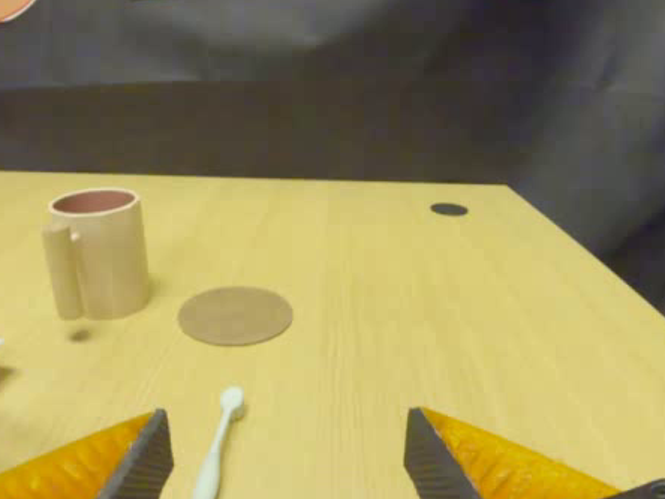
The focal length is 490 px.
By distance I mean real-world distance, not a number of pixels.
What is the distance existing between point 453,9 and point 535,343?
0.590 metres

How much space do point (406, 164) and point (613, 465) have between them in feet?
2.090

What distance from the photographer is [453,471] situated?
0.358 feet

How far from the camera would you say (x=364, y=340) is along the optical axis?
13.64 inches

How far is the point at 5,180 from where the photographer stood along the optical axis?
0.768 metres

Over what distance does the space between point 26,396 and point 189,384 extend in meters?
0.111

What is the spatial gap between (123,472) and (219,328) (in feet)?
0.840

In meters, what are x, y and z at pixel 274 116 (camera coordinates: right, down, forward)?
(-0.093, -0.246, 0.758)

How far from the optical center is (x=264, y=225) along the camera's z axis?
58.0 centimetres

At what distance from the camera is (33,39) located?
714 mm

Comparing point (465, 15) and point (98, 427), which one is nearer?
point (98, 427)

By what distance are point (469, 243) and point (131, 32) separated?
2.253ft

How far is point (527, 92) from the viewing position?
27.19 inches

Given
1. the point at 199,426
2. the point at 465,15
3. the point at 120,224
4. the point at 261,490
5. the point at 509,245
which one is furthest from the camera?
the point at 465,15

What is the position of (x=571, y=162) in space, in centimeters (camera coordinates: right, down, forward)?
(39.8, -15.2, 71.8)

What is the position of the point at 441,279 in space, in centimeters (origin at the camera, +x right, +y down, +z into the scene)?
(10.2, 3.3, 44.7)

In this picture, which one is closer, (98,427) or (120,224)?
(98,427)

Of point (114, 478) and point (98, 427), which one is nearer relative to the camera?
point (114, 478)

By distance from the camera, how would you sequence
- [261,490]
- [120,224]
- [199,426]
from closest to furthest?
[261,490] → [199,426] → [120,224]

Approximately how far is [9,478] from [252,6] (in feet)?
2.591

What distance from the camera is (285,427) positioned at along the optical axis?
10.11 inches

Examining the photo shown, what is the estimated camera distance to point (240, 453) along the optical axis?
23.6cm

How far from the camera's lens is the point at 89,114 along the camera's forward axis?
0.777 m
